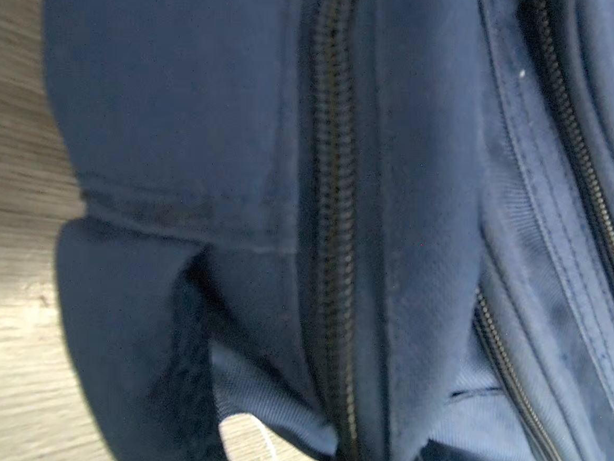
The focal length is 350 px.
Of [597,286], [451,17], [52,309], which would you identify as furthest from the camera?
[52,309]

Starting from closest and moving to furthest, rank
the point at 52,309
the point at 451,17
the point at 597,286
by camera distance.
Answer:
1. the point at 451,17
2. the point at 597,286
3. the point at 52,309

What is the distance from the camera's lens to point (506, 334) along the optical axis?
7.9 centimetres

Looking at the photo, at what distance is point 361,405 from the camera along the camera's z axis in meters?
0.068

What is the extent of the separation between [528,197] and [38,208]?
0.134 meters

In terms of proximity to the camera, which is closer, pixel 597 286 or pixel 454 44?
pixel 454 44

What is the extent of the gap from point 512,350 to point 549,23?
70 mm

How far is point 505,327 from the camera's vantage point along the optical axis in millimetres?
79

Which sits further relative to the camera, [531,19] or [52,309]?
[52,309]

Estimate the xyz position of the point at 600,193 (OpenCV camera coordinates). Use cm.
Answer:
(6.8, -0.8, 7.1)

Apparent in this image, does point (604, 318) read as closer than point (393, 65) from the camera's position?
No

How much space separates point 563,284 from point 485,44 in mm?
57

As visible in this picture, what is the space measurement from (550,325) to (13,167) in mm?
150

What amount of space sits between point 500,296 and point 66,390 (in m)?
0.145

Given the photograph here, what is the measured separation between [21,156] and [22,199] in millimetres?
11

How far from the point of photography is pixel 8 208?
0.377 feet

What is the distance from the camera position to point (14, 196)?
115 mm

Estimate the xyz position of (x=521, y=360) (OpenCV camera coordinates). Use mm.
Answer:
(55, 31, 82)

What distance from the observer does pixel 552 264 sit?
0.077 meters

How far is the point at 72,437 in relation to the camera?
0.144 m

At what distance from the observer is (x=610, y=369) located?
0.086 meters

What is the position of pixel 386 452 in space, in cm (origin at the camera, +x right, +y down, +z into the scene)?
(1.7, 4.2, 7.0)

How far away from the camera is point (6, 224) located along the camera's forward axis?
0.116 m
